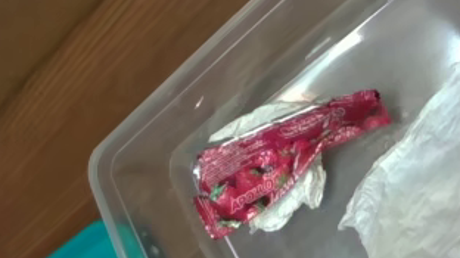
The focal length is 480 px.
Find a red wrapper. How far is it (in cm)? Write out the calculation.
Position in the image: (249, 170)
Edge pixels: (195, 206), (368, 90)
Size in the image = √((368 − 195)² + (206 − 90)²) = 208 px
Physical size ≈ 13.3 cm
Depth = focal length × physical size ÷ size in the image = 480 × 13.3 ÷ 208 = 30.7 cm
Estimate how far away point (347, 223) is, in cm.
31.4
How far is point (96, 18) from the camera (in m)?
0.469
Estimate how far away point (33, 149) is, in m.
0.508
